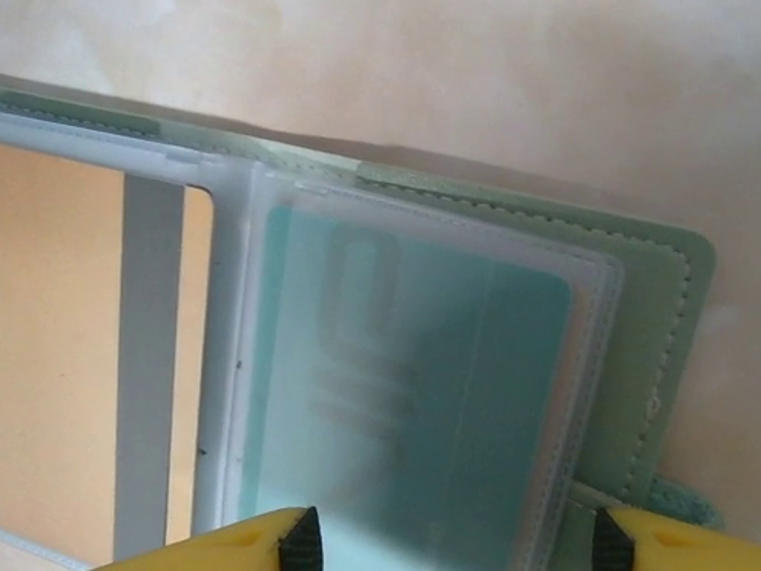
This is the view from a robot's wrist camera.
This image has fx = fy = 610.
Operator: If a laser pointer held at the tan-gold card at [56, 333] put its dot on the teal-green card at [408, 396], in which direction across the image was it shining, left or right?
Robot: right
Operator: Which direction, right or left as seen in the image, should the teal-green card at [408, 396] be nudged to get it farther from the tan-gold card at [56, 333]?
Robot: right
